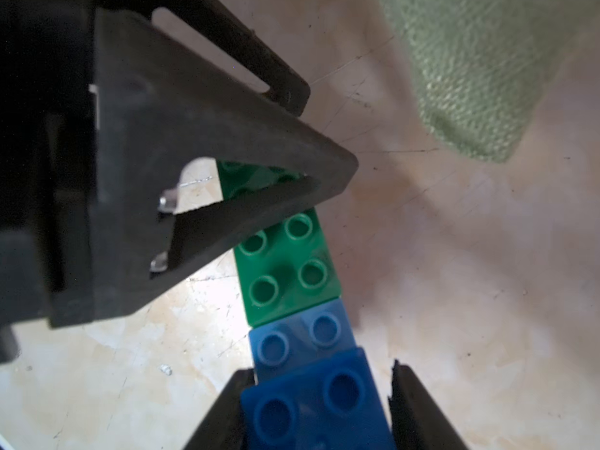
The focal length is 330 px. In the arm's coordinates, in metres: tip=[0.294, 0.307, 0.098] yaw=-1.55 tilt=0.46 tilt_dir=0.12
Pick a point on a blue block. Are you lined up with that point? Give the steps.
Blue block: pixel (321, 439)
Where the gripper would land: (320, 395)
Error right in the image: about 0.001 m
Error up in the image: about -0.002 m
Image right, in the arm's axes = (cos(yaw), sin(yaw)) = (cos(-1.55), sin(-1.55)) = (0.021, -1.000)
Image up, in the arm's axes = (-sin(yaw), cos(yaw)) = (1.000, 0.021)
Move = error right * image right + error up * image up = 0.001 * (0.021, -1.000) + (-0.002) * (1.000, 0.021) = (-0.002, -0.001) m
New position = tip + move = (0.294, 0.307) + (-0.002, -0.001) = (0.292, 0.306) m
Length of the move = sqrt((-0.002)^2 + (-0.001)^2) = 0.002 m
Lined up (within 0.02 m)? 0.002 < 0.02, so yes
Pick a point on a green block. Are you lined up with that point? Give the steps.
Green block: pixel (288, 279)
Where the gripper would land: (320, 395)
Error right in the image: about -0.011 m
Error up in the image: about 0.029 m
Image right, in the arm's axes = (cos(yaw), sin(yaw)) = (cos(-1.55), sin(-1.55)) = (0.021, -1.000)
Image up, in the arm's axes = (-sin(yaw), cos(yaw)) = (1.000, 0.021)
Move = error right * image right + error up * image up = -0.011 * (0.021, -1.000) + 0.029 * (1.000, 0.021) = (0.029, 0.012) m
New position = tip + move = (0.294, 0.307) + (0.029, 0.012) = (0.323, 0.319) m
Length of the move = sqrt(0.029^2 + 0.012^2) = 0.031 m
Lined up (within 0.02 m)? 0.031 >= 0.02, so no
